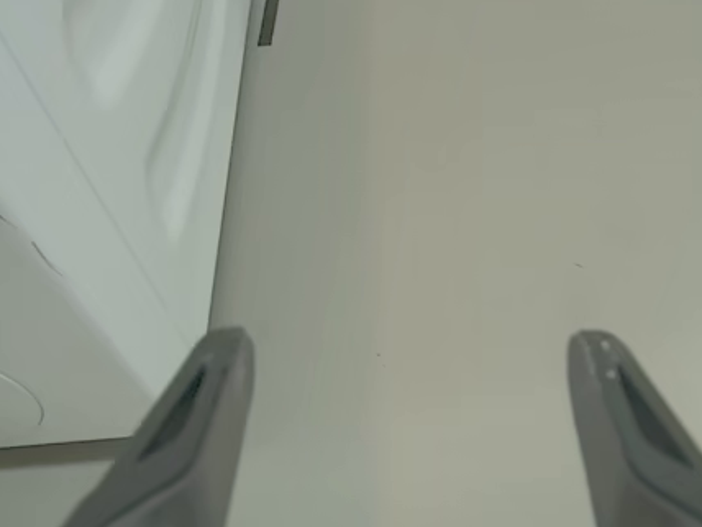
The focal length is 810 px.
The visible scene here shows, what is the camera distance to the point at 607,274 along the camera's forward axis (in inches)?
18.05

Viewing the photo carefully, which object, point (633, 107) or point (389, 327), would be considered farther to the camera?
point (633, 107)

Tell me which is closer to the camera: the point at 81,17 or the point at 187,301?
the point at 81,17

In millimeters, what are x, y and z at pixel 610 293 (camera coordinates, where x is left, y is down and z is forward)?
(-146, 16, 451)

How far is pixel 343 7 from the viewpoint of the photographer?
0.654 m

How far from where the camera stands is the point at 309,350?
45.5 cm

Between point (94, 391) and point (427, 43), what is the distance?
1.227 ft

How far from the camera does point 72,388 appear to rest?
360mm

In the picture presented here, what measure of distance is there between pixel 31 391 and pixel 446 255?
24.2 centimetres

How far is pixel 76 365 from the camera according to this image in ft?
1.128

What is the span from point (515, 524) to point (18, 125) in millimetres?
274

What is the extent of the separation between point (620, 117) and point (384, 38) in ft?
0.630

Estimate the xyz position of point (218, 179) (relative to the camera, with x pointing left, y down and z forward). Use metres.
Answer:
(0.081, -0.051, 0.497)

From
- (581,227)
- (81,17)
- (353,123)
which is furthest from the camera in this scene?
(353,123)

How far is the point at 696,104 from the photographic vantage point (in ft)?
1.752

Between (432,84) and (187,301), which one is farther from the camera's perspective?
(432,84)

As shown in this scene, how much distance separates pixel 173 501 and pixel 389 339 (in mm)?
376

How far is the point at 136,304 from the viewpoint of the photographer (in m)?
0.358

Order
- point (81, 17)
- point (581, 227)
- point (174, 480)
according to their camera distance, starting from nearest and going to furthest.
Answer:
point (174, 480), point (81, 17), point (581, 227)

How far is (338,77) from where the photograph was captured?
59.9 centimetres

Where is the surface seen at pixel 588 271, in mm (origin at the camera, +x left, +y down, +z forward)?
(-136, 5, 462)

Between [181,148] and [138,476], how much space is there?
1.228 ft

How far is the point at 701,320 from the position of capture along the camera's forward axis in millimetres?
432
